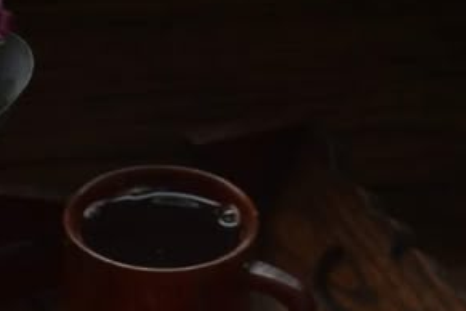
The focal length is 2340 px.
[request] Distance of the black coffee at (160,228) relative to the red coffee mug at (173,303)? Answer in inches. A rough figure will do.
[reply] 2 inches
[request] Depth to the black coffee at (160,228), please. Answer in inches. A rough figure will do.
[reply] 37 inches
